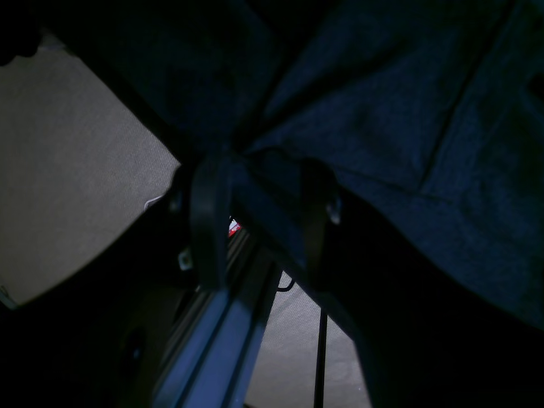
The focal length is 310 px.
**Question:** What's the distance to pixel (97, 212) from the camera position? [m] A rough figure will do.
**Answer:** About 1.20 metres.

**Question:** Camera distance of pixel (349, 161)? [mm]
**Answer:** The depth is 169 millimetres.

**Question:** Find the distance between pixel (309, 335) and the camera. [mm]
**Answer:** Its depth is about 1158 millimetres.

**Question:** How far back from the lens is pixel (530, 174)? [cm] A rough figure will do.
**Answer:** Roughly 16 centimetres from the viewpoint.

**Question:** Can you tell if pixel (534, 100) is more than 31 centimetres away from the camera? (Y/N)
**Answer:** N

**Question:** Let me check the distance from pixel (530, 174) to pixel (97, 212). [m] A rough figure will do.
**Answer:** I'd say 1.32 metres.

